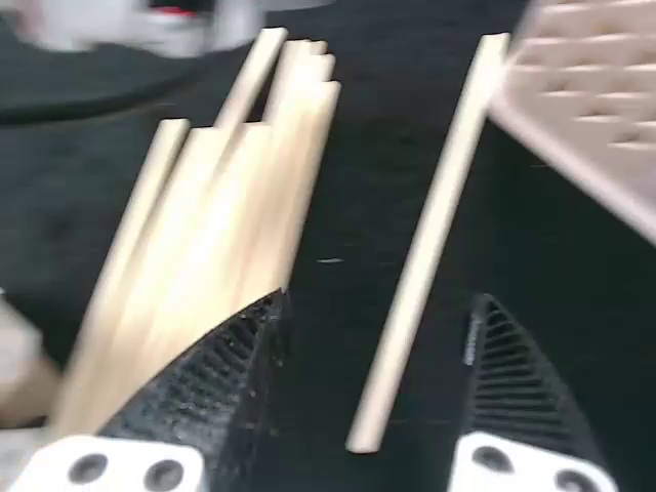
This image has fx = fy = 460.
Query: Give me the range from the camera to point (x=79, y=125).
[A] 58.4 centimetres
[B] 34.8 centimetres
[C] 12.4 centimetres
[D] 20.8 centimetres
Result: [D]
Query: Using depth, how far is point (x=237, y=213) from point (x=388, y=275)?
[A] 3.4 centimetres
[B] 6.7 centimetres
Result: [B]
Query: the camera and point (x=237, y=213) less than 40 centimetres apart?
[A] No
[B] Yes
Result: [B]
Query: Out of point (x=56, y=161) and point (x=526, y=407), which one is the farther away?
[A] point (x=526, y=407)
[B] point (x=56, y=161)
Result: [B]
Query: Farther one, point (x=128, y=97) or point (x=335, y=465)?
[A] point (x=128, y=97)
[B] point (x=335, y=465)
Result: [A]
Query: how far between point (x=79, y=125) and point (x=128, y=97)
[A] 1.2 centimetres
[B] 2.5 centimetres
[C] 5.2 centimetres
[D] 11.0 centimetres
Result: [B]
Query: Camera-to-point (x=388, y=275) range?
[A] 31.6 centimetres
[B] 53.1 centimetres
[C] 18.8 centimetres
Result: [C]
